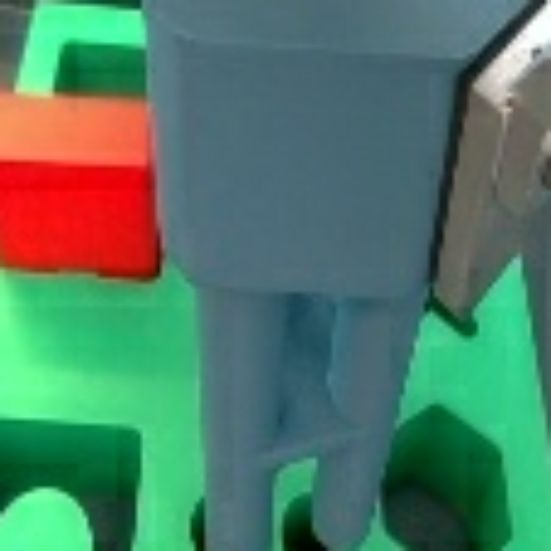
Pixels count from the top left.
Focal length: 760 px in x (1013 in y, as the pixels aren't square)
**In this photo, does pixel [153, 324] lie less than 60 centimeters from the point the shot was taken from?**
Yes.

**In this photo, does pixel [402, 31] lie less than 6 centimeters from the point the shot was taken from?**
No.

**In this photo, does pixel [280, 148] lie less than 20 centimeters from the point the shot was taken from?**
Yes.

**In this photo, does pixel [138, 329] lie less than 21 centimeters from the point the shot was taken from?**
No.

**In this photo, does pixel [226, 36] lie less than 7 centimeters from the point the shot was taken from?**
No.

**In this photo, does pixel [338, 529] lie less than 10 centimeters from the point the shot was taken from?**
No.

